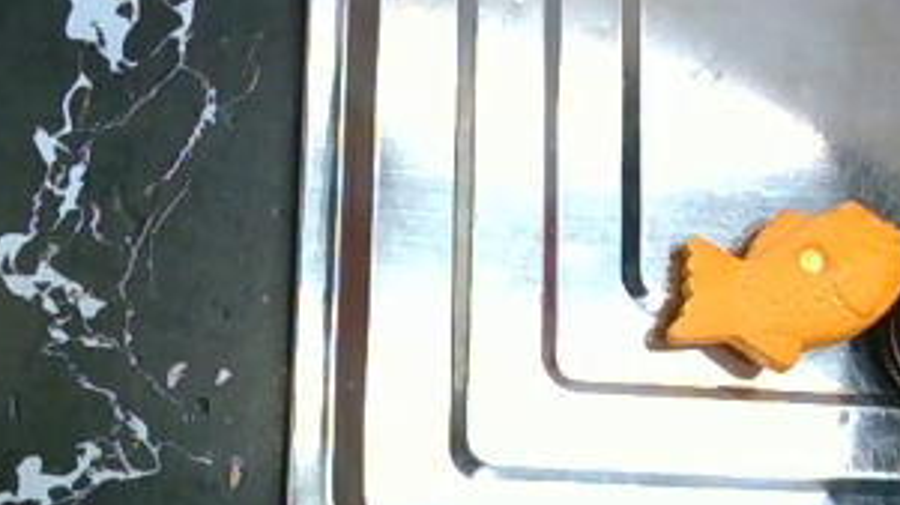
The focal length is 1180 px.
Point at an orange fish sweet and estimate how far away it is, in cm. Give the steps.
Position in the image: (817, 279)
Endpoints: (767, 226), (803, 350)
Apparent span = √((803 − 767)² + (350 − 226)²) = 129 px
Actual span ≈ 3.2 cm
Depth = focal length × actual span / apparent span = 1180 × 3.2 / 129 = 29.3 cm
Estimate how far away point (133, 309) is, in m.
0.30
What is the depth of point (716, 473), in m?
0.30
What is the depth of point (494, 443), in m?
0.29
